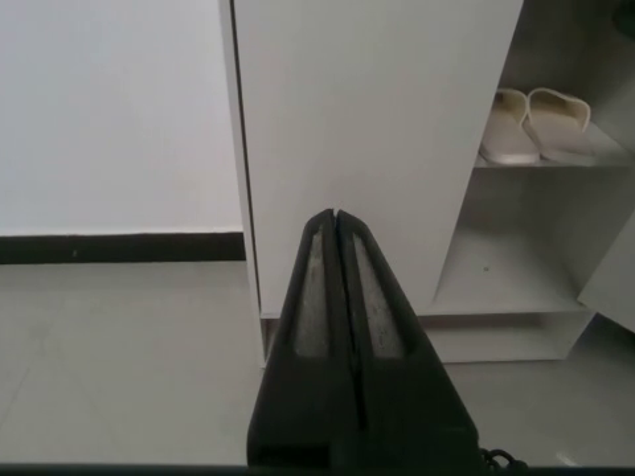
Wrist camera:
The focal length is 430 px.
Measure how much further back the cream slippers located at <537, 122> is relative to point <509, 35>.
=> approximately 22.2 centimetres
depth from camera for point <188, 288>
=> approximately 85.7 centimetres
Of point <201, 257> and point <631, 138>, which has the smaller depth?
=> point <631, 138>
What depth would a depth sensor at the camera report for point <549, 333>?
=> approximately 77.7 centimetres
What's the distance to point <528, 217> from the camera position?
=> approximately 82.8 centimetres
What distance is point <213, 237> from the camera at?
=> approximately 87.6 centimetres
